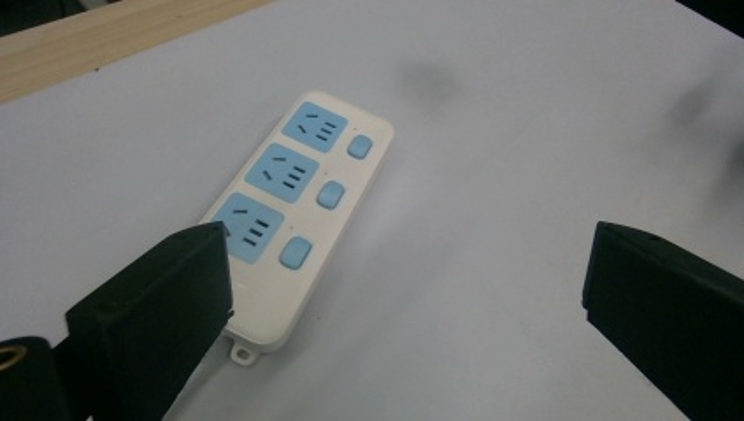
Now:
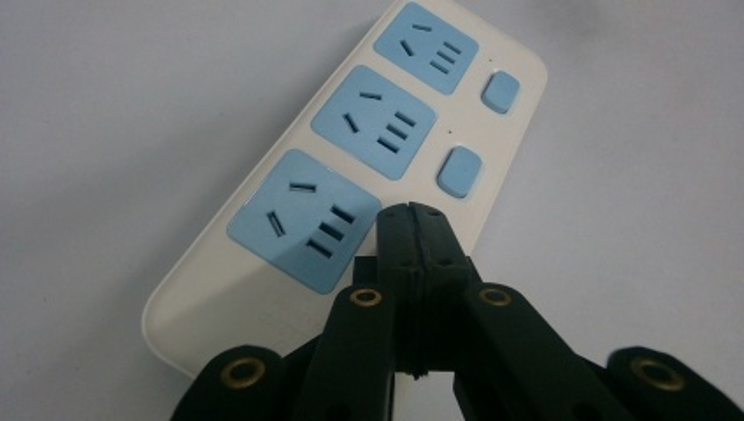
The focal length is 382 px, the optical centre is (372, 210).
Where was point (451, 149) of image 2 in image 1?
[326, 183]
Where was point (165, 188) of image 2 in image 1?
[169, 223]
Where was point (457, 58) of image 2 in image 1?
[333, 131]
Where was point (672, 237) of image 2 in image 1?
[502, 223]
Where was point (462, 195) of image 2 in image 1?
[332, 207]
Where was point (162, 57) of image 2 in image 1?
[164, 149]
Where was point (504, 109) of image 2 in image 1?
[361, 156]
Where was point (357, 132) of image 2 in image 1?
[271, 180]
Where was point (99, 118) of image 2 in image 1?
[130, 189]
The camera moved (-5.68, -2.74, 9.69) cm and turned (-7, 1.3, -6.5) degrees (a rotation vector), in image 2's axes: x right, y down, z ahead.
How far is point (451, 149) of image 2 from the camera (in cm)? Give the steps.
Same point in image 1: (326, 183)
Lens distortion: small
Corrected for the turn = (326, 183) rotated by (7, -1.3, 6.5) degrees = (322, 130)
Parallax in x = 322 − 451 = -129 px
Pixels from centre = 322 − 372 = -50 px
Depth = (focal length × move right − pixels from centre × move ahead) ÷ parallax = (382 × (-5.68) − (-50) × 9.69) ÷ (-129) = (-2169.76 − (-484.5)) ÷ (-129) = -1685.26 ÷ (-129) = 13.1 cm
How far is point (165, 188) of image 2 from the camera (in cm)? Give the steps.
Same point in image 1: (169, 223)
Lens distortion: small
Corrected for the turn = (169, 223) rotated by (7, -1.3, 6.5) degrees = (159, 152)
Parallax in y = 152 − 188 = -36 px
Pixels from centre = 152 − 210 = -58 px
Depth = (focal length × move down − pixels from centre × move ahead) ÷ parallax = (382 × (-2.74) − (-58) × 9.69) ÷ (-36) = (-1046.68 − (-562.02)) ÷ (-36) = -484.66 ÷ (-36) = 13.5 cm
